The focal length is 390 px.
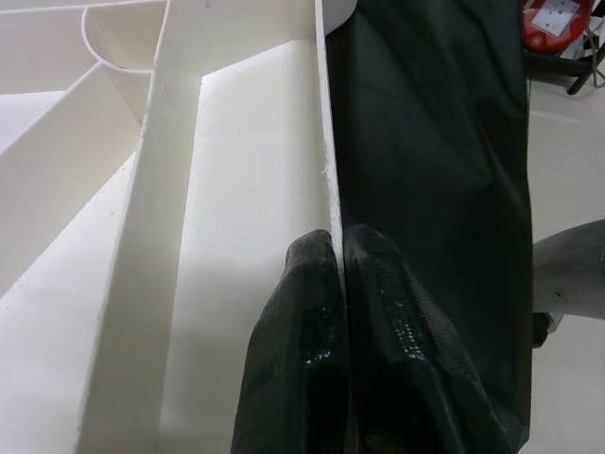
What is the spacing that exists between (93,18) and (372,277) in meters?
0.18

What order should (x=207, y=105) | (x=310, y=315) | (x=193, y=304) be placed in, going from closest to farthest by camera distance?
(x=310, y=315) → (x=193, y=304) → (x=207, y=105)

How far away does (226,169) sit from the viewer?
17.3cm

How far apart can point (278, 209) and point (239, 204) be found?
0.070 feet

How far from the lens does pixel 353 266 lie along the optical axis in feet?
0.25

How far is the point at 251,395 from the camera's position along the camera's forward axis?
6.1cm

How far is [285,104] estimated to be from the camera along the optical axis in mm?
178

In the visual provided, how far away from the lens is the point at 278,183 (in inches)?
6.17

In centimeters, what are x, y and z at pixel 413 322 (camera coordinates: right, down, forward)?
(1.7, 1.5, 6.2)

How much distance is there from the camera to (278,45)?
0.694 feet

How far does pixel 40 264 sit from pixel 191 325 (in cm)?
8.0

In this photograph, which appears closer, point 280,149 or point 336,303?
point 336,303

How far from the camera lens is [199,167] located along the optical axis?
17.5cm

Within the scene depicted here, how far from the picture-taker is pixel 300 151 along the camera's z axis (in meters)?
0.16

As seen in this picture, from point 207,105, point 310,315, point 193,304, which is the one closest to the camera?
point 310,315

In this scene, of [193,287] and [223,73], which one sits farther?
[223,73]

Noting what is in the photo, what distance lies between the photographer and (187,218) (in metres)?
0.16

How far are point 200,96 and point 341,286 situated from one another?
0.535ft

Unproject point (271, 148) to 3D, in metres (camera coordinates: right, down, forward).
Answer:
(-0.017, -0.035, 0.169)

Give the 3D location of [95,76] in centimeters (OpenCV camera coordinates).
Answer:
(-9.0, -6.3, 15.6)

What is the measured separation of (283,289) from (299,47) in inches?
6.84

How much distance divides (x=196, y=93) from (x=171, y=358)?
132 mm

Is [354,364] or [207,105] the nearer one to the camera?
[354,364]
